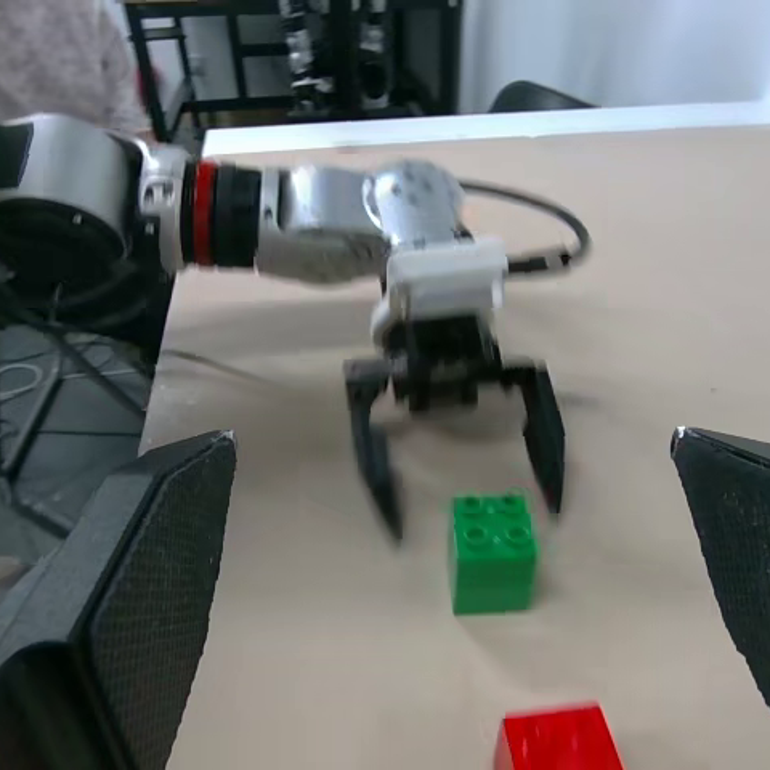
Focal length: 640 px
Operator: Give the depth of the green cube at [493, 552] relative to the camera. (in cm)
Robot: Roughly 22.6 centimetres
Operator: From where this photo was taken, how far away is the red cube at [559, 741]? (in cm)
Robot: Roughly 17.5 centimetres
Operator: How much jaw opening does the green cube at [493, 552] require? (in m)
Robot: Roughly 0.031 metres
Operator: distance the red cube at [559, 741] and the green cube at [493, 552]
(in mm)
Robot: Roughly 66 millimetres
